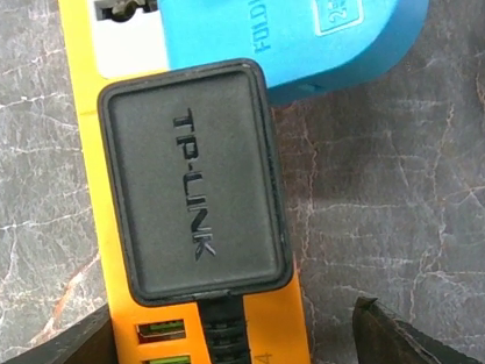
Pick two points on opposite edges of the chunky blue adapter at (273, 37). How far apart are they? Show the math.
Physical span ≈ 5.1 cm
Edge pixels: (165, 37), (415, 37)
Span in the image = 415 - 165 = 250 px
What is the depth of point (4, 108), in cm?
15.9
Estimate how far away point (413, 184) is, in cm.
15.0
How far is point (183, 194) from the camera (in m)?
0.09
